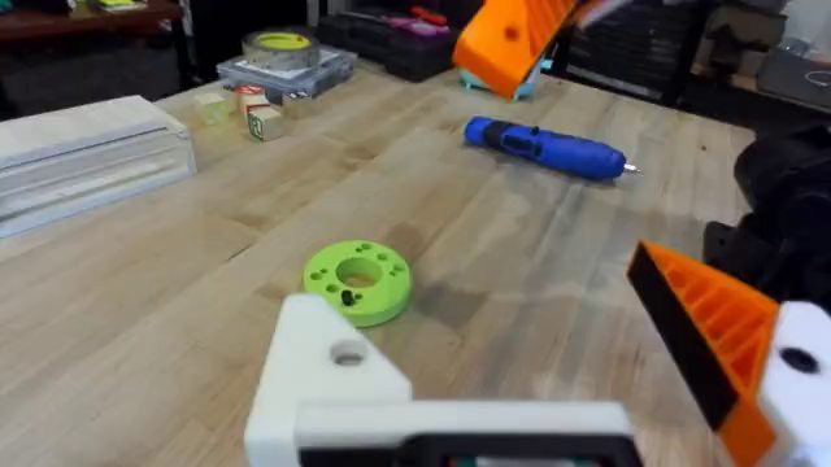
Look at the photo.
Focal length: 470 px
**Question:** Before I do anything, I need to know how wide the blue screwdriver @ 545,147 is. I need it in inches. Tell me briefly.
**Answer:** The blue screwdriver @ 545,147 measures 1.7 inches across.

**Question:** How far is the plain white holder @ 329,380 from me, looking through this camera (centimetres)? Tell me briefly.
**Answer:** From the lens, the plain white holder @ 329,380 is about 10.1 centimetres away.

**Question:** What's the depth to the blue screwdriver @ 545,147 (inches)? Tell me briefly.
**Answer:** Measured from the camera, the blue screwdriver @ 545,147 is 23.1 inches away.

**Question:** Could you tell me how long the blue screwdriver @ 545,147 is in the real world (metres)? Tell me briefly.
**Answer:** The longest visible dimension of the blue screwdriver @ 545,147 is 0.228 metres.

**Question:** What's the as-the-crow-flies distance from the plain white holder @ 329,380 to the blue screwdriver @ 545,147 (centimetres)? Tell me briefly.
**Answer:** The 3D distance between the plain white holder @ 329,380 and the blue screwdriver @ 545,147 comes to 53.8 centimetres.

